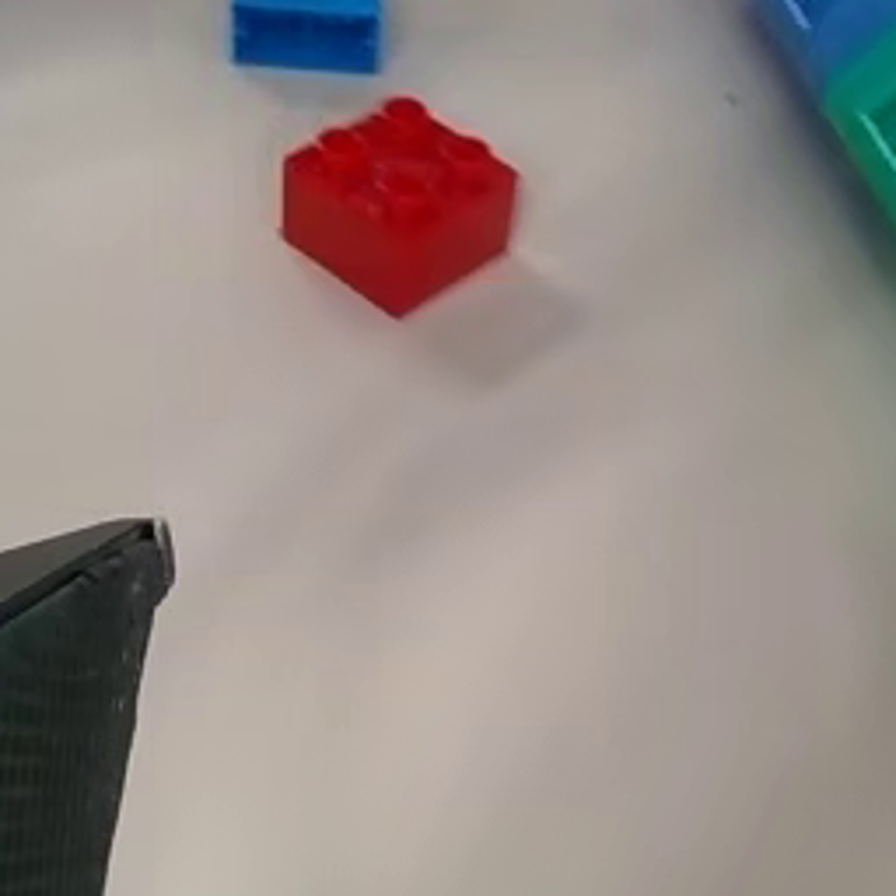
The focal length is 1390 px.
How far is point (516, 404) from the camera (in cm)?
25.2
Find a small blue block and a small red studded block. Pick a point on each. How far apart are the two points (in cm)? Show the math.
Small blue block: pixel (309, 15), depth ≈ 29.8 cm
Small red studded block: pixel (397, 204), depth ≈ 25.0 cm
Difference across the image ≈ 5.6 cm
Depth difference = 29.8 - 25.0 = 4.8 cm
Total distance = sqrt(difference across the image^2 + depth difference^2) = sqrt(5.6^2 + 4.8^2) = 7.4 cm
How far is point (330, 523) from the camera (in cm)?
22.8
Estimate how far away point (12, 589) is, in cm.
7.9
